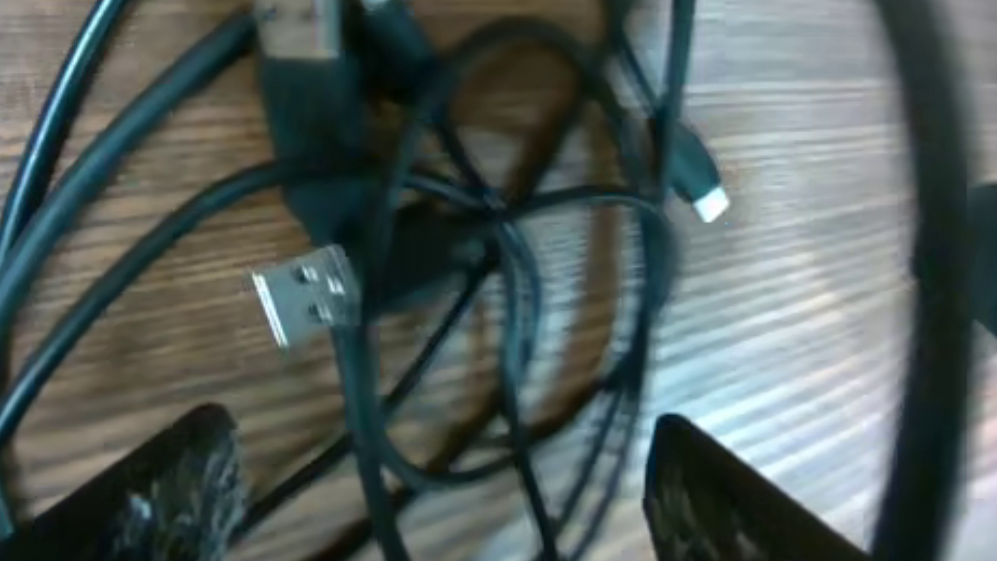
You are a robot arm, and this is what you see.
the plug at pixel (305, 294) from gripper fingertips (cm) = 2.8
